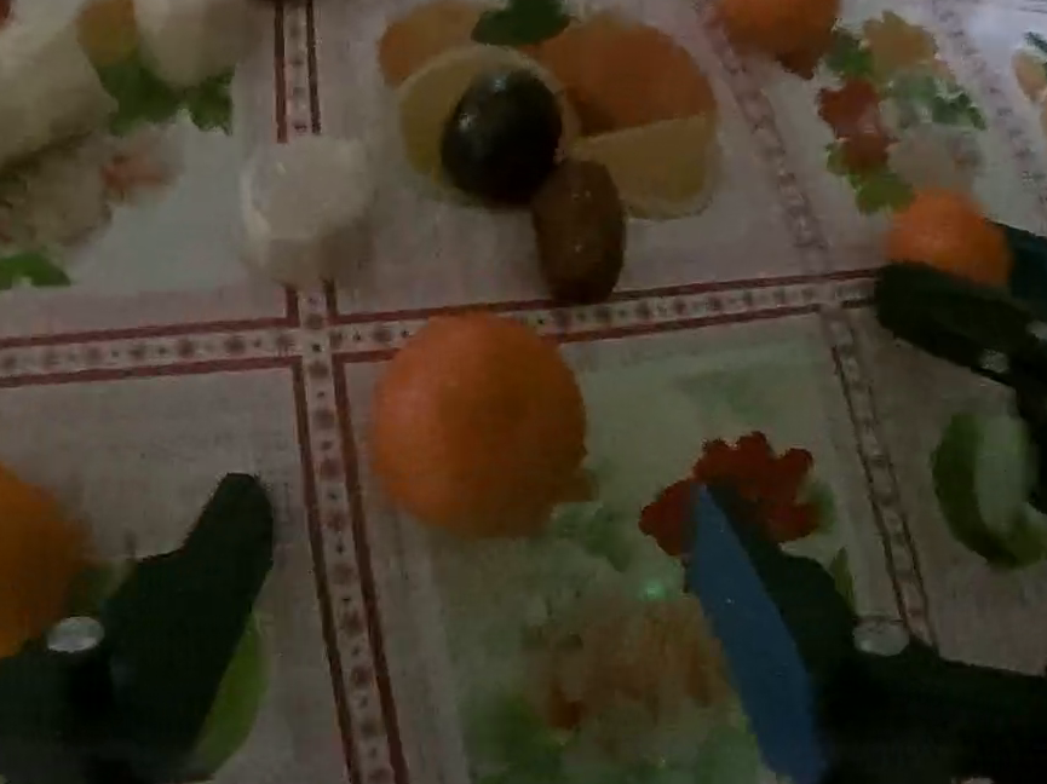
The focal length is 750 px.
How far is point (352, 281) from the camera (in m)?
0.144
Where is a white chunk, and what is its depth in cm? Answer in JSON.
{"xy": [194, 5], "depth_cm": 13.5}
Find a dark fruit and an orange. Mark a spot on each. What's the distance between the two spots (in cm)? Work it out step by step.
Dark fruit: pixel (502, 131), depth: about 14.5 cm
Orange: pixel (476, 409), depth: about 10.8 cm
Difference in the image plane: about 4.9 cm
Depth difference = 14.5 - 10.8 = 3.7 cm
Distance = sqrt(difference in the image plane^2 + depth difference^2) = sqrt(4.9^2 + 3.7^2) = 6.1 cm
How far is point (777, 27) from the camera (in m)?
0.185
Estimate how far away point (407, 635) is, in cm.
11.7
